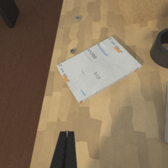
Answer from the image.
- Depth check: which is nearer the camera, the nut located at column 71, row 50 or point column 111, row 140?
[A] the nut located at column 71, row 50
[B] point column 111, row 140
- [B]
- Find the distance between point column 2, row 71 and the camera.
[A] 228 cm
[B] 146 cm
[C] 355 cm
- [B]
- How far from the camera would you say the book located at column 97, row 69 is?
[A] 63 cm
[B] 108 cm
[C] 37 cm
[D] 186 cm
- [C]
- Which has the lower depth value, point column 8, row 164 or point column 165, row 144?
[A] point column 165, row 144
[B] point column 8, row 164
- [A]
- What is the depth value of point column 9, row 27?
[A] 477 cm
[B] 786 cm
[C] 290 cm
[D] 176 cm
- [D]
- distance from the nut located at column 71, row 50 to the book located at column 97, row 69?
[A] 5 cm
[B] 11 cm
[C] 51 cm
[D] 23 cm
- [B]
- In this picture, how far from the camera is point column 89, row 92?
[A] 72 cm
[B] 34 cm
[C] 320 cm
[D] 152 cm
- [B]
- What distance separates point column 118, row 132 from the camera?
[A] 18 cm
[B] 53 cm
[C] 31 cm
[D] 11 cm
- [C]
